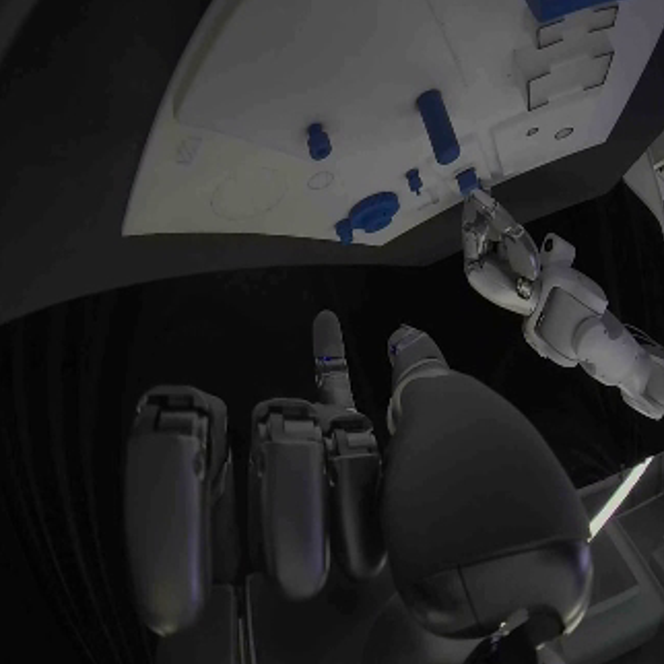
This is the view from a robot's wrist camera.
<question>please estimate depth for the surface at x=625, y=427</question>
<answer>Around 76.4 cm.</answer>
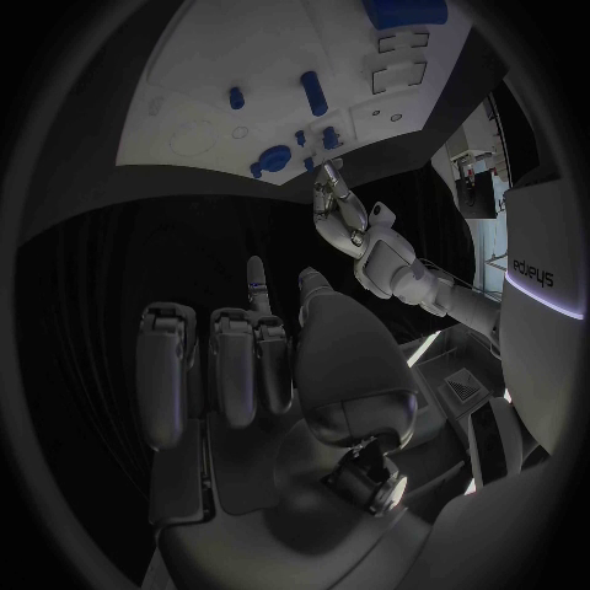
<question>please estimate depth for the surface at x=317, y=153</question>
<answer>Around 30.3 cm.</answer>
